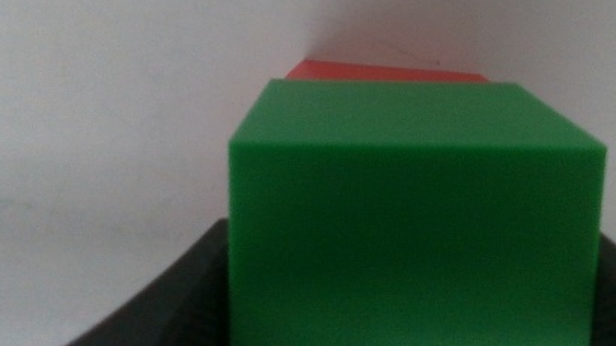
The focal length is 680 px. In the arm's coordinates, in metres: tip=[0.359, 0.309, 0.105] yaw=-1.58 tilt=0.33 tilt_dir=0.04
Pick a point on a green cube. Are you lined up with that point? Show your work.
Green cube: pixel (416, 226)
Where the gripper would land: (393, 277)
Gap right in the picture ≈ 0.003 m
Gap up in the picture ≈ 0.014 m
Picture right, in the arm's axes = (cos(yaw), sin(yaw)) = (cos(-1.58), sin(-1.58)) = (-0.009, -1.000)
Picture up, in the arm's axes = (-sin(yaw), cos(yaw)) = (1.000, -0.009)
Move = gap right × picture right + gap up × picture up = 0.003 × (-0.009, -1.000) + 0.014 × (1.000, -0.009) = (0.014, -0.003) m
New position = tip + move = (0.359, 0.309) + (0.014, -0.003) = (0.373, 0.306) m
Distance to move = √(0.014² + (-0.003)²) = 0.014 m
Lined up (within 0.02 m)? 0.014 < 0.02, so yes
